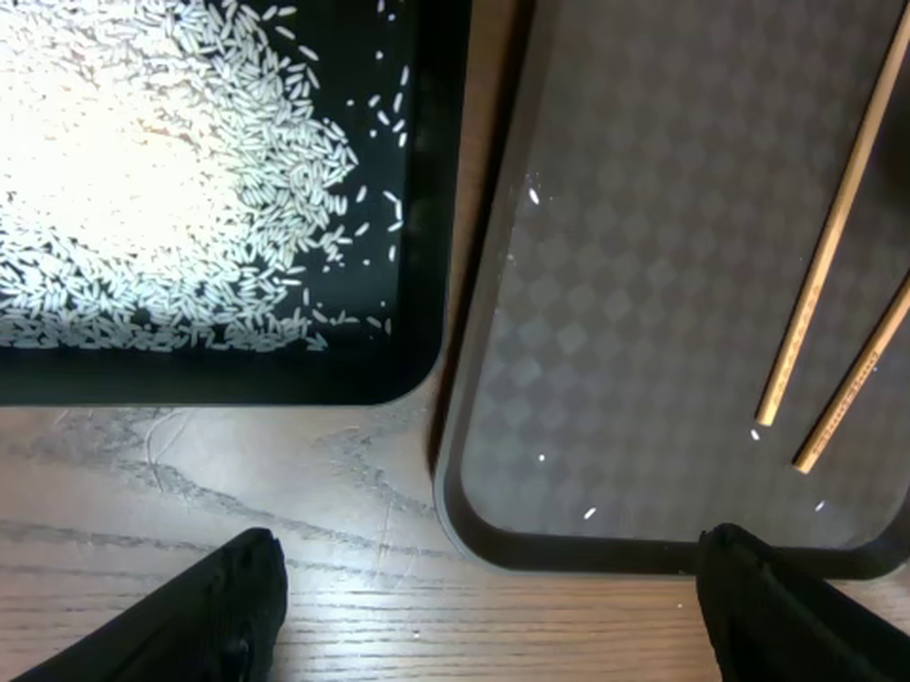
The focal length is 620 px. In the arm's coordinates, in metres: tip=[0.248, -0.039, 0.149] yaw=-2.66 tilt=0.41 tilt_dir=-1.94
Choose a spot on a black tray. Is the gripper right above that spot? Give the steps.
Black tray: pixel (425, 285)
Going straight down, the gripper lands at: (364, 365)
Offset right in the picture ≈ 0.023 m
Offset up in the picture ≈ 0.030 m
Picture right, in the arm's axes = (cos(yaw), sin(yaw)) = (cos(-2.66), sin(-2.66)) = (-0.886, -0.463)
Picture up, in the arm's axes = (-sin(yaw), cos(yaw)) = (0.463, -0.886)
Move = offset right × picture right + offset up × picture up = 0.023 × (-0.886, -0.463) + 0.030 × (0.463, -0.886) = (-0.006, -0.037) m
Target = tip + move = (0.248, -0.039) + (-0.006, -0.037) = (0.242, -0.076) m
Distance to move = √((-0.006)² + (-0.037)²) = 0.037 m
Lined up (within 0.02 m)? 0.037 ≥ 0.02, so no
